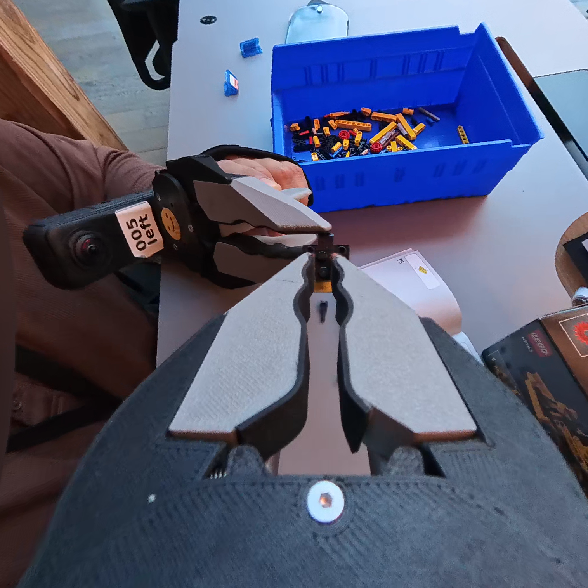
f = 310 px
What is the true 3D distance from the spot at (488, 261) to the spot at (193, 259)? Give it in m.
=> 0.334 meters
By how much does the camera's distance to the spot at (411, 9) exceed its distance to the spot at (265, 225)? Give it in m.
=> 0.410 meters
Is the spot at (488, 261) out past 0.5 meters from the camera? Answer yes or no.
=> No
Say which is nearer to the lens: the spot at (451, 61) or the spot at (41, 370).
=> The spot at (41, 370)
